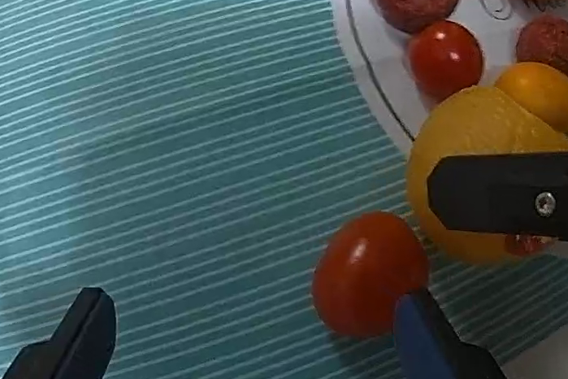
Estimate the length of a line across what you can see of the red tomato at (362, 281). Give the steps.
Actual size: about 3.6 cm
Opposite edges: (328, 328), (406, 224)
Size in the image = sqrt((406 - 328)^2 + (328 - 224)^2) = 130 px
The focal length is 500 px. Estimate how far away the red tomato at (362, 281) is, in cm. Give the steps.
Distance = focal length * actual size / size in the image = 500 * 3.6 / 130 = 13.8 cm
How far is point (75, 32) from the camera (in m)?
0.17
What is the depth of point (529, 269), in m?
0.16
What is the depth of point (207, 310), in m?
0.15
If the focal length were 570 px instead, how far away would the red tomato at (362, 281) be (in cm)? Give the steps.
Distance = focal length * actual size / size in the image = 570 * 3.6 / 130 = 15.8 cm
